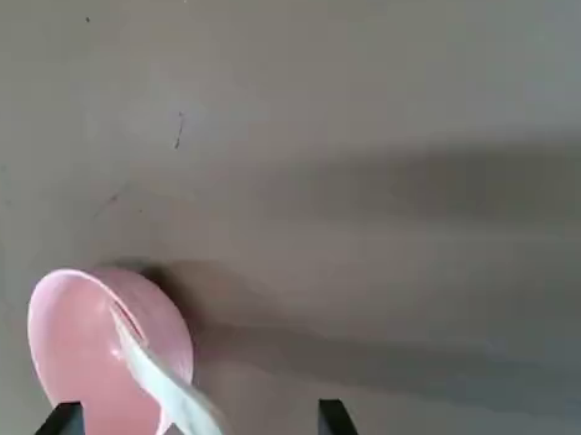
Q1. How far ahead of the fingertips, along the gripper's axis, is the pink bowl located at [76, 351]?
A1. 167 millimetres along the approach axis.

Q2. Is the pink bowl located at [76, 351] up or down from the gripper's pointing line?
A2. Shift down.

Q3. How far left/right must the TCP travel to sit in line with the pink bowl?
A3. 98 millimetres to the left.

